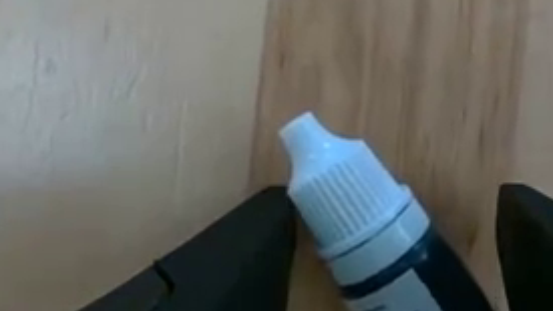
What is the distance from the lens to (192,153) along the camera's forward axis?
0.332ft

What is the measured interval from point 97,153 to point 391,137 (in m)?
0.045

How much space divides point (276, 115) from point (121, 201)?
2.7cm

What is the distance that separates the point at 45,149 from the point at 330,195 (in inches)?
1.71

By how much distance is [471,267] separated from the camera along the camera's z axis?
4.10 inches

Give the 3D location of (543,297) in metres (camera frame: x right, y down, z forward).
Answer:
(0.035, 0.019, 0.084)

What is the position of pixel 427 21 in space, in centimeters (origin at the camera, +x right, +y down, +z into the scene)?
(2.4, -2.1, 10.1)

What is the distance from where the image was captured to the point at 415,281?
0.091 metres

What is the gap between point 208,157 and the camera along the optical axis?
0.332 ft

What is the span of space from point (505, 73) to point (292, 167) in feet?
0.123

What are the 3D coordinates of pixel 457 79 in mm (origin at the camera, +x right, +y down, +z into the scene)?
(29, -12, 100)

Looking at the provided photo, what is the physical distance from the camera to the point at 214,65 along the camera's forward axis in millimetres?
100

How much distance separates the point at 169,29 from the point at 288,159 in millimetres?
27

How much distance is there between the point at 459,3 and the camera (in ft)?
0.331

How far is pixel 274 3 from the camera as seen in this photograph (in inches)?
3.94

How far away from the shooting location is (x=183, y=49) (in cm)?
10.0

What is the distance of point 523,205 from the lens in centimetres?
9.2
